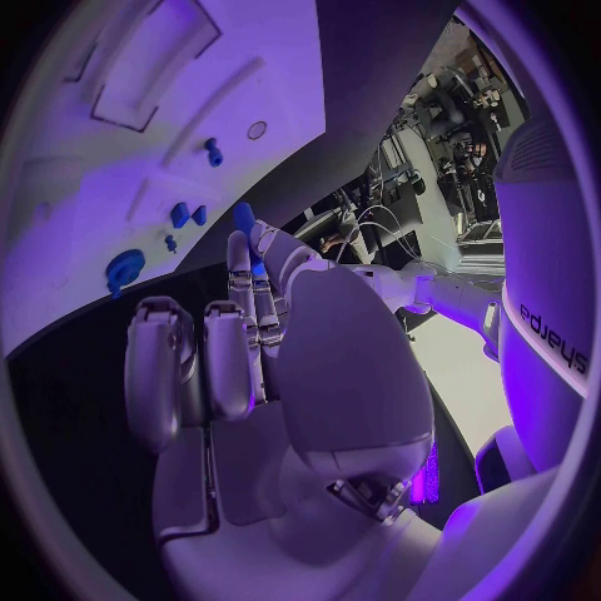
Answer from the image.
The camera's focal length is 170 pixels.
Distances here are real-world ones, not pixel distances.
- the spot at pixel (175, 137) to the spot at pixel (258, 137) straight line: 9 cm
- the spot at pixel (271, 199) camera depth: 35 cm
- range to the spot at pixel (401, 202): 120 cm
